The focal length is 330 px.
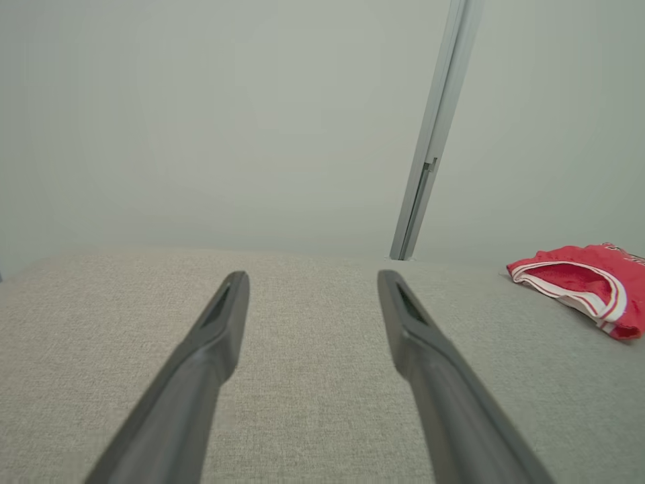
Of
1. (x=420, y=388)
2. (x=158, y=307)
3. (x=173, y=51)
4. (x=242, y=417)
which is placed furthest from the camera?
(x=173, y=51)

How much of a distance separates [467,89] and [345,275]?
54.6 centimetres

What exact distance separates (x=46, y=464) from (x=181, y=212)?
598 millimetres

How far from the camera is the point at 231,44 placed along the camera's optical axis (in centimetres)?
62.4

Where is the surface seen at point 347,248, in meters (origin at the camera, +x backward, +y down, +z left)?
(-0.809, 0.016, -0.060)

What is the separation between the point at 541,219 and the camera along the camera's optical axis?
0.858 m

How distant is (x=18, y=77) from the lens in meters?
0.587

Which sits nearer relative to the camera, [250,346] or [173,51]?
[250,346]

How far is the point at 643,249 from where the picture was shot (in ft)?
3.047

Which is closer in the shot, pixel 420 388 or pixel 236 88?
pixel 420 388

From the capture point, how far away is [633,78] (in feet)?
2.453

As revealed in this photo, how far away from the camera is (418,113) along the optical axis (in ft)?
2.372

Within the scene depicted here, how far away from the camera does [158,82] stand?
628 mm

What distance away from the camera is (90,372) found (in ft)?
0.803

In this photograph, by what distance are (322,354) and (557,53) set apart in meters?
0.838

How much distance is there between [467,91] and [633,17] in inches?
15.96

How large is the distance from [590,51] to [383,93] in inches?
18.83

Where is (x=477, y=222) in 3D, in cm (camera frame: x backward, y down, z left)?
(-84.2, -5.1, -39.6)

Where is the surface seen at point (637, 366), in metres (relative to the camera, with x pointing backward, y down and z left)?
(-0.332, 0.133, -0.337)

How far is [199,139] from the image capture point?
676 mm

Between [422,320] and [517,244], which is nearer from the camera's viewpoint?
[422,320]

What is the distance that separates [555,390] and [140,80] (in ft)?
2.566

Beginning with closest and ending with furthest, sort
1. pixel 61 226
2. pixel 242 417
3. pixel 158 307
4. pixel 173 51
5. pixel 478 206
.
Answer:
pixel 242 417
pixel 158 307
pixel 173 51
pixel 61 226
pixel 478 206
